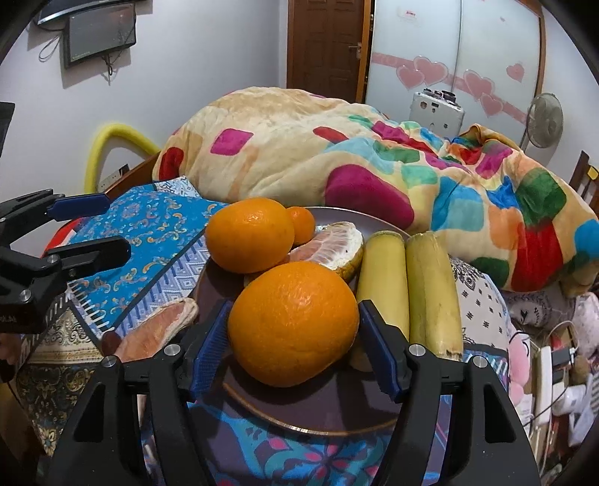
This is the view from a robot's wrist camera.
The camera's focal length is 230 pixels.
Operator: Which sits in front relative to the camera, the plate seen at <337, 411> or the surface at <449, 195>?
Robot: Closer: the plate seen at <337, 411>
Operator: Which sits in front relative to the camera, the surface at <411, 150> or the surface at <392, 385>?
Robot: Closer: the surface at <392, 385>
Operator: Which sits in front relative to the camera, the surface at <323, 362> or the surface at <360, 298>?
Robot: Closer: the surface at <323, 362>
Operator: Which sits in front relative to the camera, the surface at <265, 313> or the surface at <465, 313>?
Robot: Closer: the surface at <265, 313>
